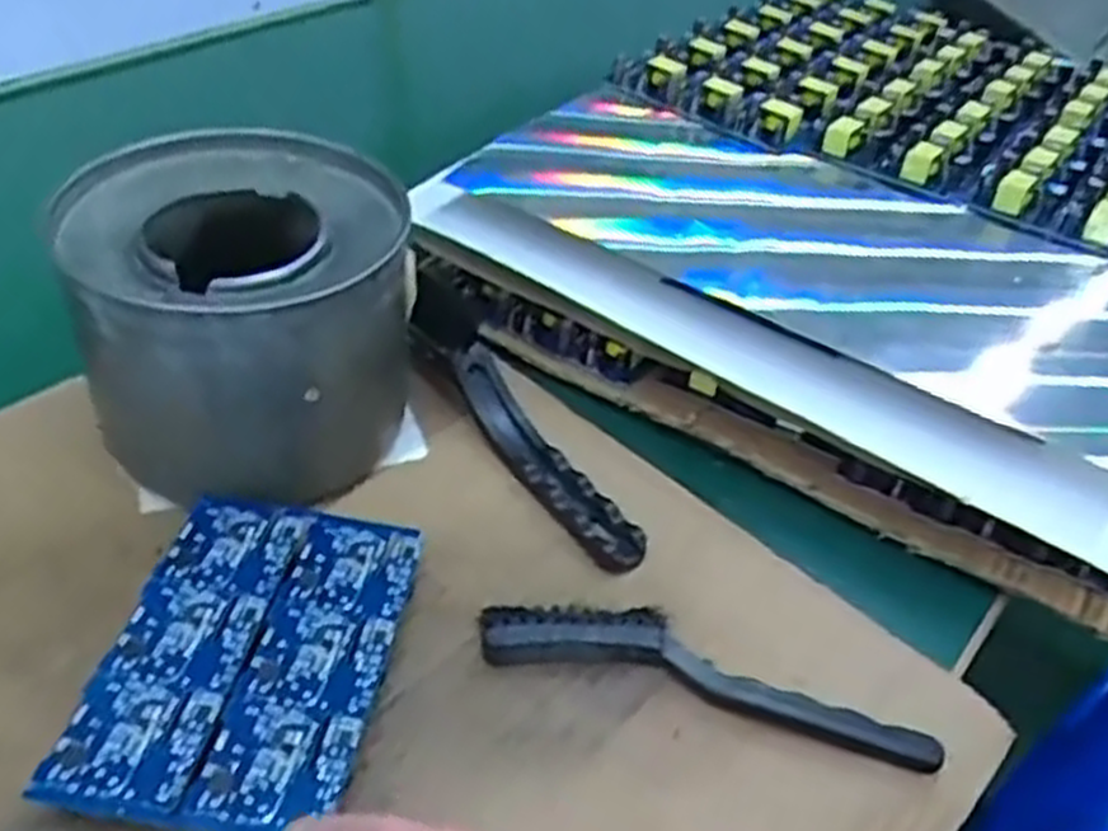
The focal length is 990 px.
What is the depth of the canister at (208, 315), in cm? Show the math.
Opposite edges: (229, 128), (229, 496)
Physical span across the line of sight ≈ 16.1 cm
Span in pixels = 496 − 128 = 368 px
Distance = focal length × physical span / span in pixels = 990 × 16.1 / 368 = 43.3 cm
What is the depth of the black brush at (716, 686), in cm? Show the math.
Opposite edges: (478, 624), (939, 741)
Physical span across the line of sight ≈ 18.1 cm
Span in pixels = √((939 − 478)² + (741 − 624)²) = 476 px
Distance = focal length × physical span / span in pixels = 990 × 18.1 / 476 = 37.6 cm
